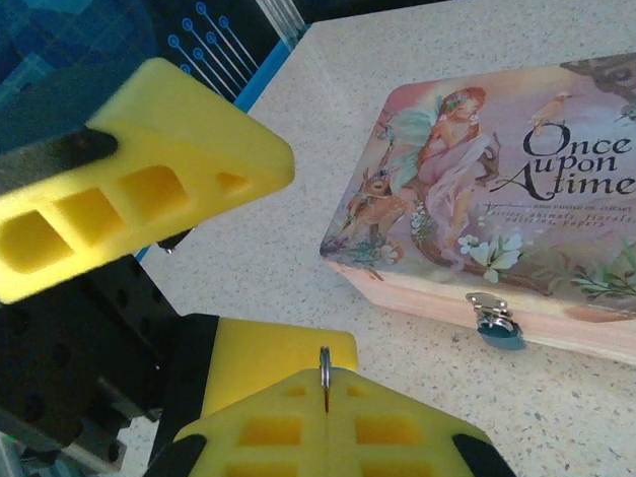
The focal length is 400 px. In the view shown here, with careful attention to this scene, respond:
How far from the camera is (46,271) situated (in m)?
0.07

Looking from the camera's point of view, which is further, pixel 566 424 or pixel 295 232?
pixel 295 232

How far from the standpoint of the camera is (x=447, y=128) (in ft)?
0.96

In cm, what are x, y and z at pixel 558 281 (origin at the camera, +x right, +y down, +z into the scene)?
(12.4, 2.2, 20.2)

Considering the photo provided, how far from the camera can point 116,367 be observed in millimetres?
131

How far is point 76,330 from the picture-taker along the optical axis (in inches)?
4.63

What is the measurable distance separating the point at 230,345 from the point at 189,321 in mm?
27

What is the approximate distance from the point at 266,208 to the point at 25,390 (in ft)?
1.33

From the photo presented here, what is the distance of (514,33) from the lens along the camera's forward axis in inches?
17.10

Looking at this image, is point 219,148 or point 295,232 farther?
point 295,232

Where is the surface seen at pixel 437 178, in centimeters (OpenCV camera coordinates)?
(8.3, -4.2, 27.5)

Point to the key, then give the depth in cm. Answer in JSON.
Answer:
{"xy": [325, 364], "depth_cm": 8.9}

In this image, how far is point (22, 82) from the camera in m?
0.51

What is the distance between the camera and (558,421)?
0.785 ft

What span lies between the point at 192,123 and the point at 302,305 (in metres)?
0.32

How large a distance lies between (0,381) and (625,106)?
0.31m

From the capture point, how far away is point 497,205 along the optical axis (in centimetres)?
24.2

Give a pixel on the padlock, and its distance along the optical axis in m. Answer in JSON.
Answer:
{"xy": [498, 329], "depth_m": 0.243}

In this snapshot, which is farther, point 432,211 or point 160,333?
point 432,211
